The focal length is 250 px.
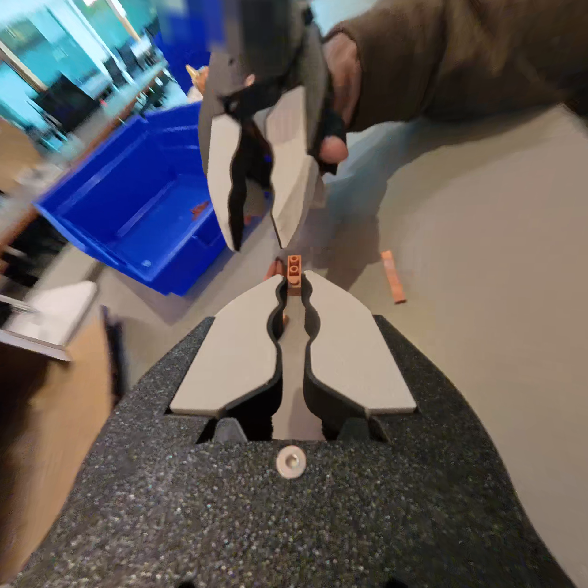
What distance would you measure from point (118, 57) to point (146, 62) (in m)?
0.546

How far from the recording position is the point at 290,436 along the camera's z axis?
0.532 feet

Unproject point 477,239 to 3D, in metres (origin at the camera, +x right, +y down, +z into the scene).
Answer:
(0.135, -0.041, 0.182)

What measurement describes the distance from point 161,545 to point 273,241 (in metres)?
0.250

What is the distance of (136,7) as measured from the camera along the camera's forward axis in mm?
4498

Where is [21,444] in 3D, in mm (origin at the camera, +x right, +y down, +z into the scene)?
(-272, 150, 246)

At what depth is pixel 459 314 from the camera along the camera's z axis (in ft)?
0.528

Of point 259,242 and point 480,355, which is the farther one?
point 259,242

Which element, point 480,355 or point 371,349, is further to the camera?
point 480,355

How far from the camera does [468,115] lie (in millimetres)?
242

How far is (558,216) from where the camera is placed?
0.168 metres

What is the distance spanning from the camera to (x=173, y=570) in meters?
0.037

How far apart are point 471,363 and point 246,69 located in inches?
8.93

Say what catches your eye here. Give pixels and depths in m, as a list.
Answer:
- flat orange strip (393, 276): 0.189 m
- blue bin (133, 203): 0.436 m
- small orange brick (294, 273): 0.140 m
- grey desk (477, 254): 0.176 m

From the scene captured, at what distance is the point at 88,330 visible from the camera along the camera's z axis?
11.88 inches

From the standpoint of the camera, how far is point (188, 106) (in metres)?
0.308

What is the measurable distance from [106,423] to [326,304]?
77 millimetres

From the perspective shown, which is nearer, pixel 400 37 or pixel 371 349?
pixel 371 349
